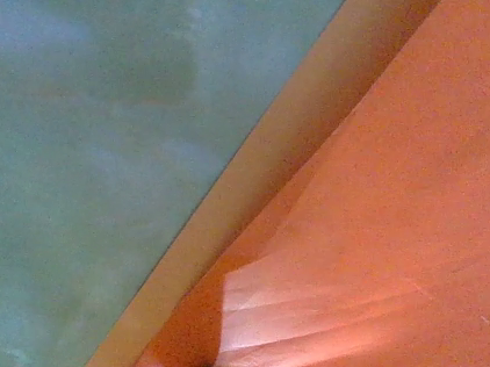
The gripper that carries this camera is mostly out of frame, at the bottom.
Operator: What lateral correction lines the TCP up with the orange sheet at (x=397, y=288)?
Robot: 3.8 centimetres right.
